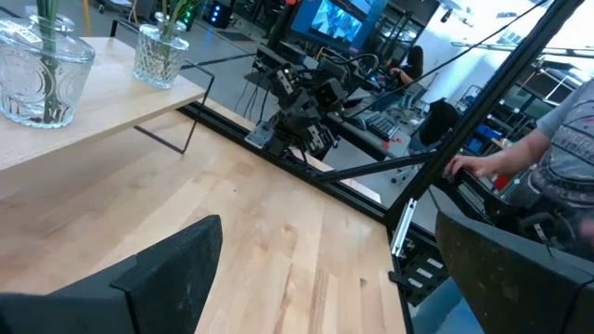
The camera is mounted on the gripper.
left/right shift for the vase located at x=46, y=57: left 224 mm
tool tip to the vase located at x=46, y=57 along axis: 171 mm
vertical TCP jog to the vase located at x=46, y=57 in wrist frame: up 60 mm
